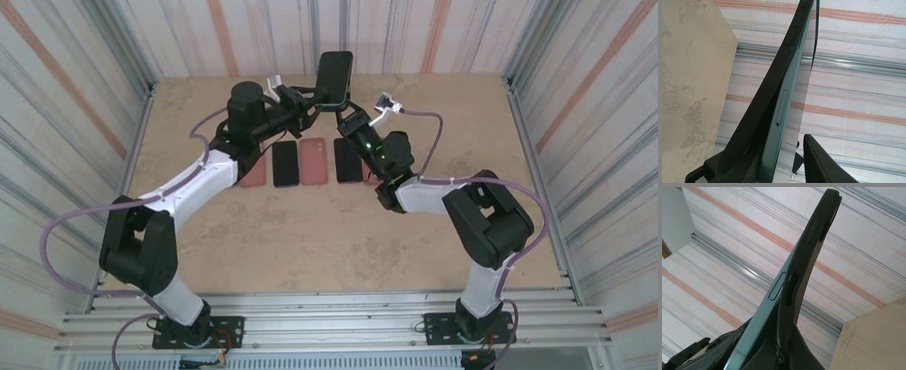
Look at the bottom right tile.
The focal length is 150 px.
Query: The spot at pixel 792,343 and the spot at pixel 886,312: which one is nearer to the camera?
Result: spot at pixel 792,343
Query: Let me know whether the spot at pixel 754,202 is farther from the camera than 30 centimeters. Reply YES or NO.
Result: YES
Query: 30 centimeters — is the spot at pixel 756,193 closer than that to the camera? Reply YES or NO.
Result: NO
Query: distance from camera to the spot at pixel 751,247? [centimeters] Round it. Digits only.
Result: 68
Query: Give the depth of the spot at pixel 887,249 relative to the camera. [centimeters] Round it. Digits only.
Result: 38
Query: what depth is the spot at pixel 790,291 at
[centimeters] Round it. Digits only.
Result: 7
